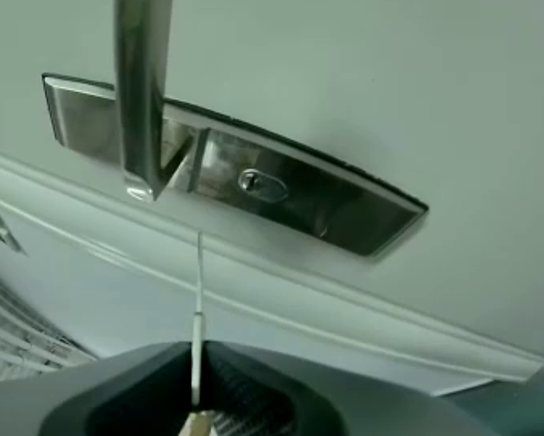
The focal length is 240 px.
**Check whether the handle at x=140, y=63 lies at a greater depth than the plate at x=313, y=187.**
No.

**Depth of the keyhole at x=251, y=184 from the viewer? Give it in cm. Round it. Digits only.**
18

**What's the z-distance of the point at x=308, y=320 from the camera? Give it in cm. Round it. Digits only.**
33

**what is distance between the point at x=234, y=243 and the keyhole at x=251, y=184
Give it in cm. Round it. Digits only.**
10

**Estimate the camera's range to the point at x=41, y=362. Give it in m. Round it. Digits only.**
1.62

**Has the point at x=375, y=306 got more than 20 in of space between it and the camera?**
No.

